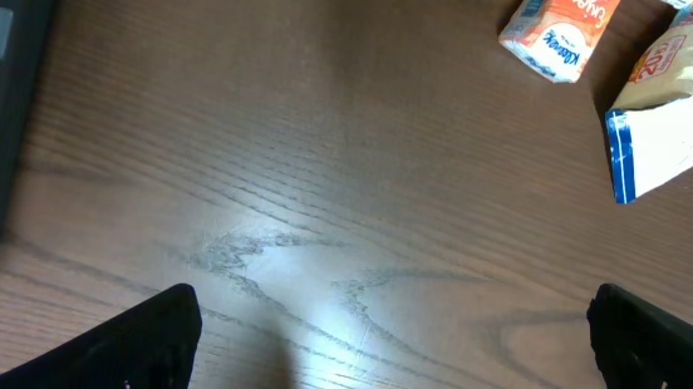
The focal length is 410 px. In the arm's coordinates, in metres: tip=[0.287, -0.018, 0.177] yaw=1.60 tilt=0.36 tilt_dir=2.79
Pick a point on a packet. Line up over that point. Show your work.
Packet: at (554, 30)
Where the gripper would land: (351, 180)
Gap right in the picture: about 0.119 m
Gap up in the picture: about 0.097 m
Picture right, in the arm's axes = (cos(yaw), sin(yaw)) = (cos(1.60), sin(1.60)) = (-0.029, 1.000)
Picture up, in the arm's axes = (-sin(yaw), cos(yaw)) = (-1.000, -0.029)
Move = gap right * picture right + gap up * picture up = 0.119 * (-0.029, 1.000) + 0.097 * (-1.000, -0.029) = (-0.100, 0.116) m
New position = tip + move = (0.287, -0.018) + (-0.100, 0.116) = (0.187, 0.098) m
Length of the move = sqrt((-0.100)^2 + 0.116^2) = 0.153 m
Lined up before moving (within 0.02 m)? 0.153 >= 0.02, so no
